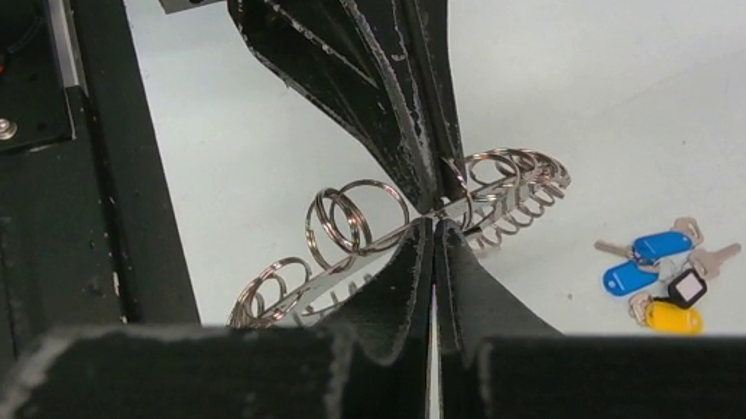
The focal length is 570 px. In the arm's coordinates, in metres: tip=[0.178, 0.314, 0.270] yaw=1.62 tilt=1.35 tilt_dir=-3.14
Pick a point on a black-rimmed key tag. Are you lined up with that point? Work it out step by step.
Black-rimmed key tag: at (684, 289)
Going straight down, the gripper lands at: (365, 359)
Error right in the picture ≈ 0.237 m
Error up in the picture ≈ 0.054 m
Picture right, in the arm's axes = (cos(yaw), sin(yaw)) = (cos(1.62), sin(1.62)) = (-0.049, 0.999)
Picture up, in the arm's axes = (-sin(yaw), cos(yaw)) = (-0.999, -0.049)
Move = error right × picture right + error up × picture up = 0.237 × (-0.049, 0.999) + 0.054 × (-0.999, -0.049) = (-0.066, 0.234) m
Goal = tip + move = (0.178, 0.314) + (-0.066, 0.234) = (0.112, 0.548) m
Distance to move = √((-0.066)² + 0.234²) = 0.243 m
Lined up (within 0.02 m)? 0.243 ≥ 0.02, so no
